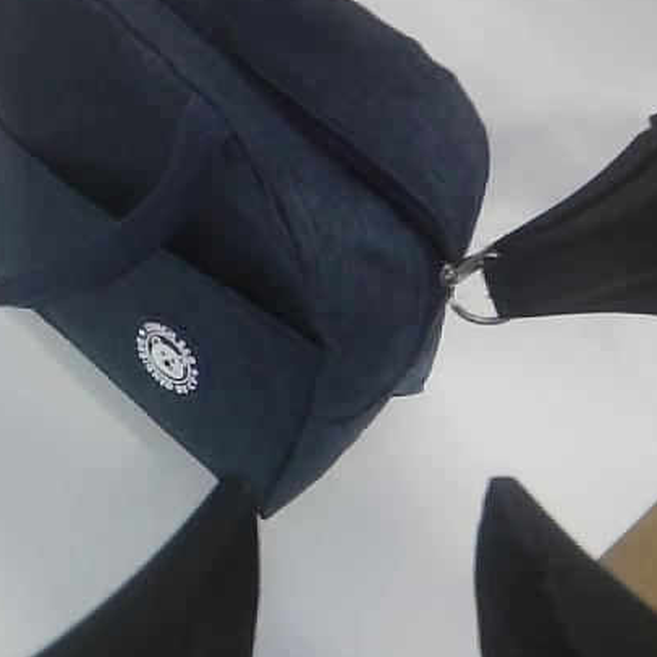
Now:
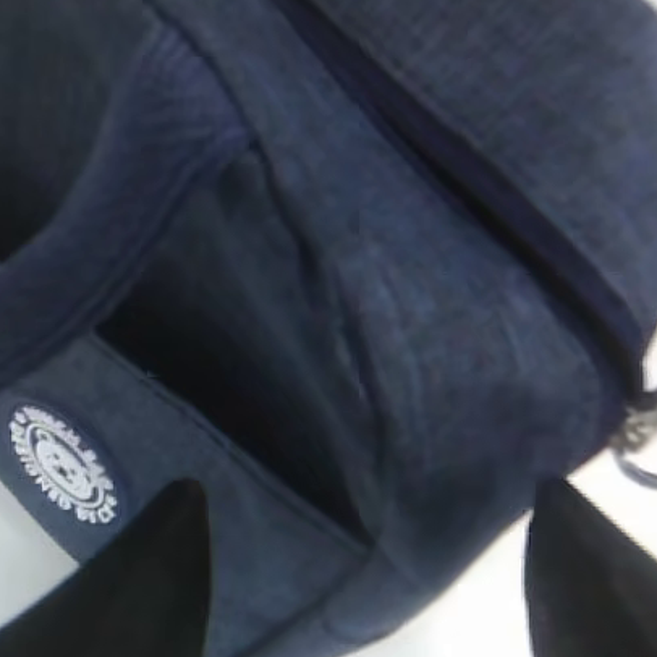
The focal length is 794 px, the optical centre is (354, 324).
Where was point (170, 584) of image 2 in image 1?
on the gripper
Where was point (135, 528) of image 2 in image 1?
on the gripper
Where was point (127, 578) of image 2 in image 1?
on the gripper
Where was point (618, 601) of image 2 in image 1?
on the gripper
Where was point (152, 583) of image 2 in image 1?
on the gripper
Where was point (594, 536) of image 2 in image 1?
on the gripper
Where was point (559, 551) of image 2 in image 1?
on the gripper
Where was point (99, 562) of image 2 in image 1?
on the gripper
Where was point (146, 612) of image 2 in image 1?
on the gripper
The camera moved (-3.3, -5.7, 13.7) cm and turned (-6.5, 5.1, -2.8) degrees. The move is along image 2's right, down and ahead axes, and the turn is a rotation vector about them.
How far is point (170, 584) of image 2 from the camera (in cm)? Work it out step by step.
In image 1: it moves with the camera, so can't triangulate
Estimated depth ≈ 9.7 cm
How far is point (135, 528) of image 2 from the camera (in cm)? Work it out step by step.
In image 1: it moves with the camera, so can't triangulate
Estimated depth ≈ 10.1 cm
